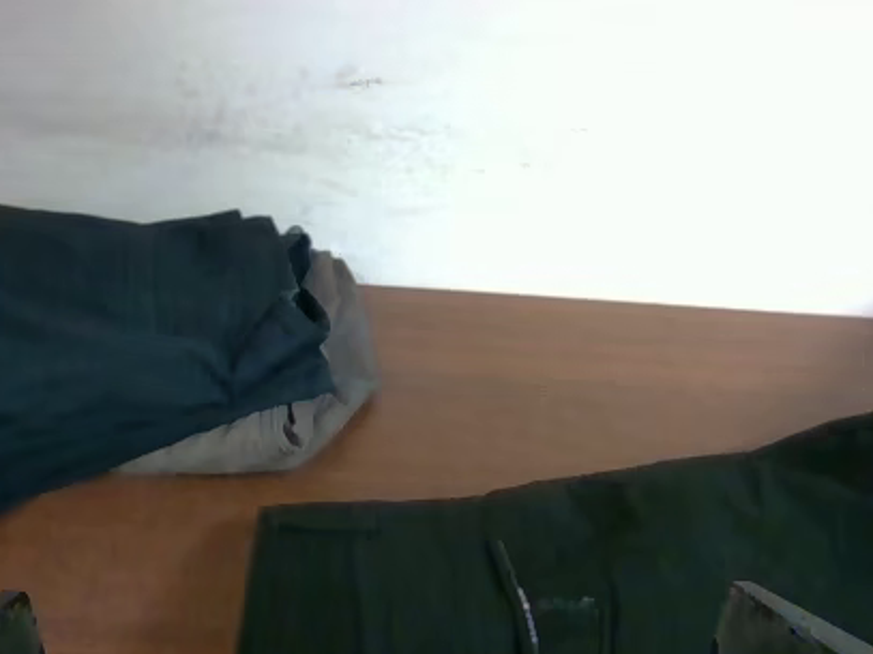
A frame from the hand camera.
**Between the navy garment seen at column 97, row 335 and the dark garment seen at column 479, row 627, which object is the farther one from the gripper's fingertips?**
navy garment

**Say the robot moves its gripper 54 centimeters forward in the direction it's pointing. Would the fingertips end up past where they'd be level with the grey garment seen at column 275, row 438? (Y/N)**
Y

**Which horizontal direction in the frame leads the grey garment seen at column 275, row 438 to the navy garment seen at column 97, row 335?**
left

